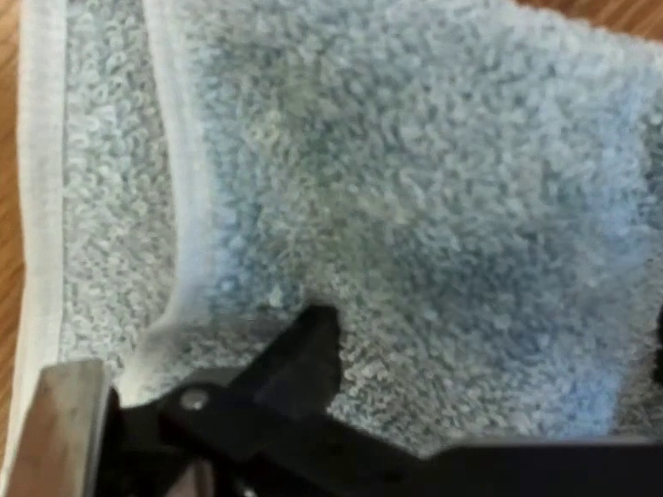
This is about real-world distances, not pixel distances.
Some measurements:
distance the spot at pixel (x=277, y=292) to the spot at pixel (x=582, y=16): 8.8 cm
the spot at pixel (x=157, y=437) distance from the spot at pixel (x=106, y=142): 6.4 cm
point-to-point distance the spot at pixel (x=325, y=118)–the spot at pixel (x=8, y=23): 6.5 cm
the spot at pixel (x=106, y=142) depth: 13.4 cm
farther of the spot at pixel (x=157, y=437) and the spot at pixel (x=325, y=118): the spot at pixel (x=325, y=118)
